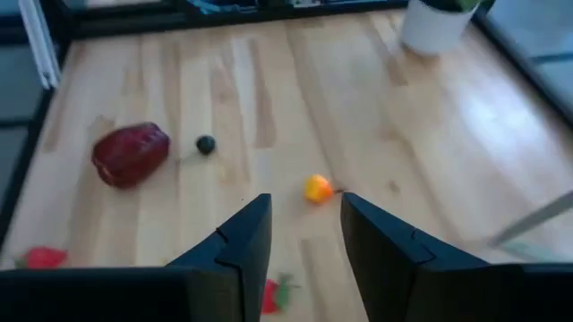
**Question:** For a viewer looking at a mirror reflection of this photo, which item sits on the right-hand side, the small orange fruit at (319, 191) or the strawberry at (42, 258)?
**Answer:** the strawberry

**Question:** Scanning the photo from its left edge to its right, does the centre come after or before the strawberry at (42, 258)?
**Answer:** after

